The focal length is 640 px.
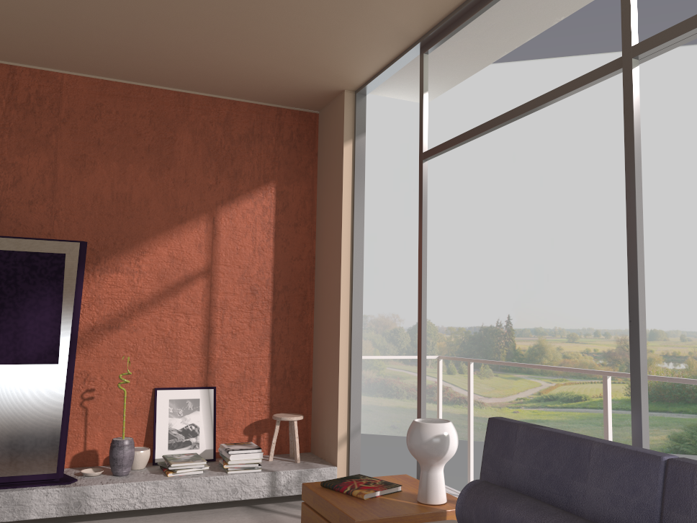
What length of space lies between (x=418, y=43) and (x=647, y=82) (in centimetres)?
1917

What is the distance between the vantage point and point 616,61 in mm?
2623

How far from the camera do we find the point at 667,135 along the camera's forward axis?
65.9 ft

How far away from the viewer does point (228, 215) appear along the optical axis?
516cm

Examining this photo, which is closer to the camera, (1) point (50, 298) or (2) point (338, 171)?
(1) point (50, 298)

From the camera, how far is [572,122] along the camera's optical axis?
68.7 ft

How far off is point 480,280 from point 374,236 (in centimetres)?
400

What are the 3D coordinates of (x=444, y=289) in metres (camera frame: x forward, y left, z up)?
(21.56, -3.25, -0.94)

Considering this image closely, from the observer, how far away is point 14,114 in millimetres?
4610

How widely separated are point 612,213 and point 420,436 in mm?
19534

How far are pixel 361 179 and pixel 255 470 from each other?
2.30 metres

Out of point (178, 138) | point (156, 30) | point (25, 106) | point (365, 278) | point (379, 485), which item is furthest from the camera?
point (365, 278)

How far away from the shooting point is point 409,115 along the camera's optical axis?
887 inches

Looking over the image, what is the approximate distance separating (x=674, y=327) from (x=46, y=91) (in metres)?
19.4

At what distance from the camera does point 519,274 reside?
68.6 feet

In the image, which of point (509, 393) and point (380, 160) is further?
point (380, 160)

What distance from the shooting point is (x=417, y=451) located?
268cm

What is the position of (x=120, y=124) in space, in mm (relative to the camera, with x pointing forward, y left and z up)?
(4892, 1740, 1048)

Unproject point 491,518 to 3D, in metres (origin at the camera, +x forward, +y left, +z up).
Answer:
(2.11, -0.47, -0.85)

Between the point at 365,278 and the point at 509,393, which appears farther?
the point at 365,278

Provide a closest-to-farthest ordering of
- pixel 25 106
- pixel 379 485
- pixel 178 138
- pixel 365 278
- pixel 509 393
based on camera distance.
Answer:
1. pixel 379 485
2. pixel 25 106
3. pixel 178 138
4. pixel 509 393
5. pixel 365 278

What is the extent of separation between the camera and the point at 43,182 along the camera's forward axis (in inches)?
183

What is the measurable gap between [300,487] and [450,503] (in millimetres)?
2138
